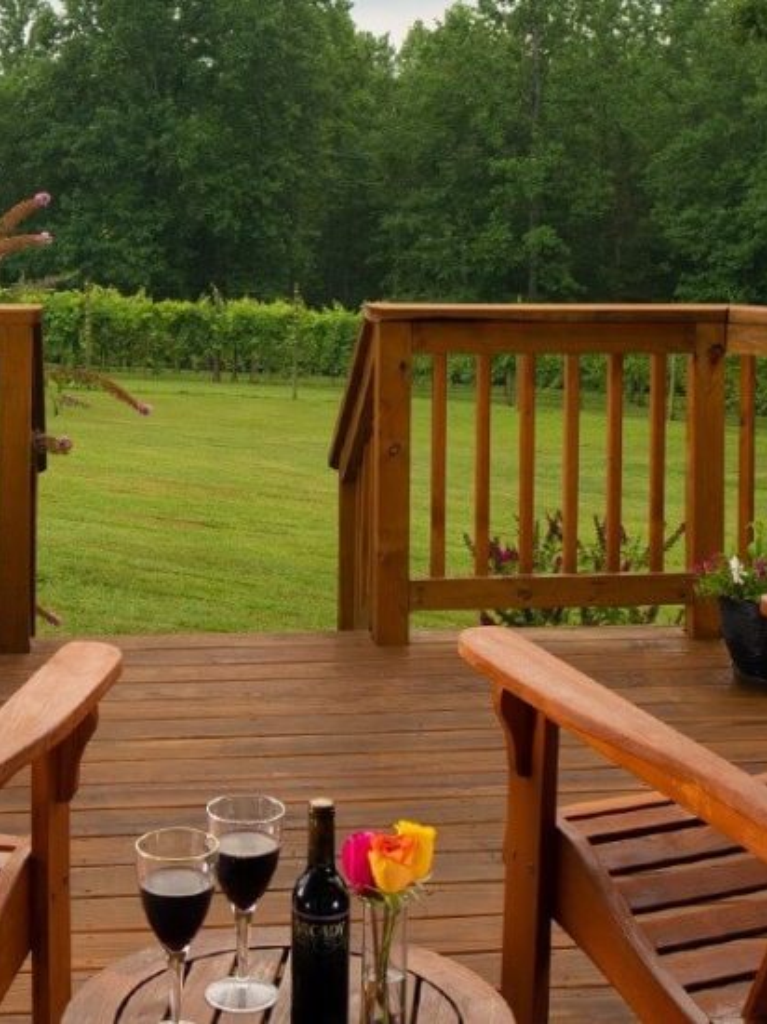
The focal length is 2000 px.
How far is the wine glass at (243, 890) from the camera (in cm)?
208.2
